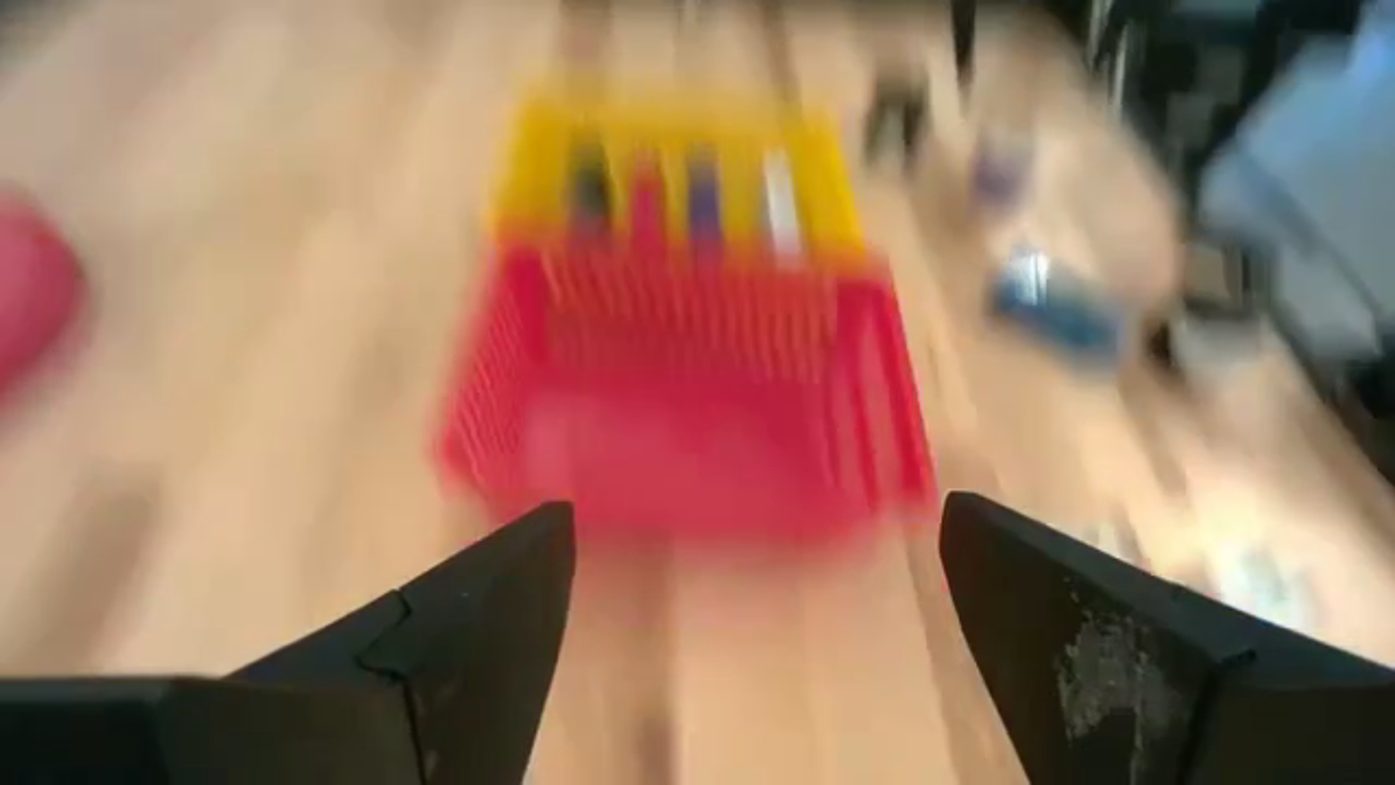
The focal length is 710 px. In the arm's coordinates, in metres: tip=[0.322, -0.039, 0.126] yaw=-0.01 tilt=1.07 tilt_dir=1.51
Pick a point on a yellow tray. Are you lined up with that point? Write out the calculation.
Yellow tray: pixel (676, 186)
Going straight down, the gripper lands at: (690, 761)
Gap right in the image ≈ -0.014 m
Gap up in the image ≈ 0.269 m
Image right, in the arm's axes = (cos(yaw), sin(yaw)) = (cos(-0.01), sin(-0.01)) = (1.000, -0.010)
Image up, in the arm's axes = (-sin(yaw), cos(yaw)) = (0.010, 1.000)
Move = gap right × image right + gap up × image up = -0.014 × (1.000, -0.010) + 0.269 × (0.010, 1.000) = (-0.011, 0.269) m
Goal = tip + move = (0.322, -0.039) + (-0.011, 0.269) = (0.311, 0.230) m
Length of the move = √((-0.011)² + 0.269²) = 0.269 m
Lined up (within 0.02 m)? 0.269 ≥ 0.02, so no
